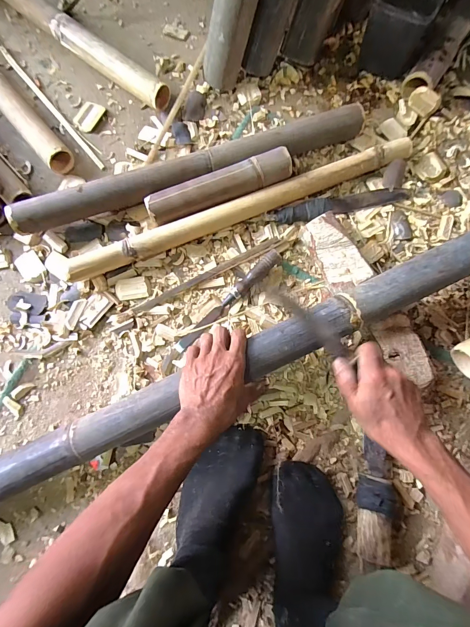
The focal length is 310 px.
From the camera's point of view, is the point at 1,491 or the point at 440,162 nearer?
the point at 1,491

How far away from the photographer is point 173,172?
0.55 m

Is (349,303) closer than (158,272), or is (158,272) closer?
(349,303)

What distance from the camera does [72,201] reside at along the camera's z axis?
0.54m

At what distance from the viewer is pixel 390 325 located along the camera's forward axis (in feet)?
1.66

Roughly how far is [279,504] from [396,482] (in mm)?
195

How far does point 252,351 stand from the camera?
17.92 inches

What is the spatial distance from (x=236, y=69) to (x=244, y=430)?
67.2cm

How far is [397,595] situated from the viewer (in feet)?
0.94

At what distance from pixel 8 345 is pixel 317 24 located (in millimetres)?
806

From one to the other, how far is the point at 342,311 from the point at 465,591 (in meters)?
0.41

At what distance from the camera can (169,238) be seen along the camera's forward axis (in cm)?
54.4

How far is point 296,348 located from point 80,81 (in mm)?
706

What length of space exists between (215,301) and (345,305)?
0.22 metres

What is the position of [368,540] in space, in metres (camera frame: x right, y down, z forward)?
(0.192, 0.325, 0.451)

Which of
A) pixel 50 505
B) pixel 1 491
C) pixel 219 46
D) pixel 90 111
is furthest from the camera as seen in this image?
pixel 90 111

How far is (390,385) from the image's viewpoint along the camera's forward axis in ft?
1.31

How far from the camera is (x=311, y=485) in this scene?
48.9cm

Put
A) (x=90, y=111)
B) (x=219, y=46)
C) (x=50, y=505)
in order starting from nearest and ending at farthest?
(x=50, y=505), (x=219, y=46), (x=90, y=111)

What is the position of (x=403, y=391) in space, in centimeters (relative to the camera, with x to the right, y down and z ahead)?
(21.6, 10.0, 40.2)

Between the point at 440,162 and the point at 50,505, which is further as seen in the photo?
the point at 440,162

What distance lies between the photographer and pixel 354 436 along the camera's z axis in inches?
20.28

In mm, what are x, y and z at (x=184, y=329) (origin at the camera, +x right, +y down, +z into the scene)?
(-90, 28, 555)
